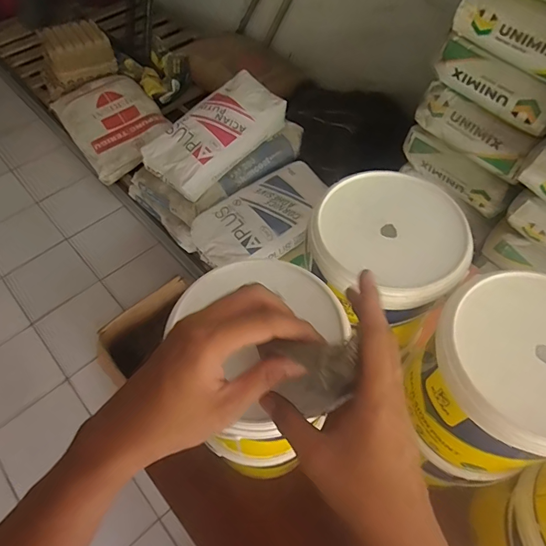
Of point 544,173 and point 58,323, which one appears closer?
point 544,173

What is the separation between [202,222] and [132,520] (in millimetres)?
942

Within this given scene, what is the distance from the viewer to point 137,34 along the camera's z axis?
2307mm

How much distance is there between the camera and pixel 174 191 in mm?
1470

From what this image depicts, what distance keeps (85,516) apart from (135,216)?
1702 millimetres

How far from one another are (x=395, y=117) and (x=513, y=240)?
2.268ft

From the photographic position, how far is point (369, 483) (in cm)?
25.6

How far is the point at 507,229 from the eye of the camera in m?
1.127

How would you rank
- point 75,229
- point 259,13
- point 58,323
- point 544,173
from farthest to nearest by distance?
1. point 259,13
2. point 75,229
3. point 58,323
4. point 544,173

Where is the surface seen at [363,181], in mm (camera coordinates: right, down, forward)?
(110, -111, 506)

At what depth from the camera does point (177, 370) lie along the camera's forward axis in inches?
9.81

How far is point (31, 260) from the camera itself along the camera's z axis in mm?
1706

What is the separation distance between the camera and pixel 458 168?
118.1 cm

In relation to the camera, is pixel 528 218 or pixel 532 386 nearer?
pixel 532 386

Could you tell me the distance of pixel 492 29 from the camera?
92.3cm

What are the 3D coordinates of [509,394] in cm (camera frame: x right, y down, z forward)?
(22.0, 11.3, 38.6)

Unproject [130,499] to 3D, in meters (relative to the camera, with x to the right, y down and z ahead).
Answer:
(-0.426, 0.680, 1.248)

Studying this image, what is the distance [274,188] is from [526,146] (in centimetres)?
78.5

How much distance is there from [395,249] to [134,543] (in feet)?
3.995

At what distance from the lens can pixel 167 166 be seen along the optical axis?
1.420 meters

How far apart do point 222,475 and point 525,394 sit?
0.546m

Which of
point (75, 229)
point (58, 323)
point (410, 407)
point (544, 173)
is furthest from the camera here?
point (75, 229)

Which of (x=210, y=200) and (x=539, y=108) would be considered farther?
(x=210, y=200)
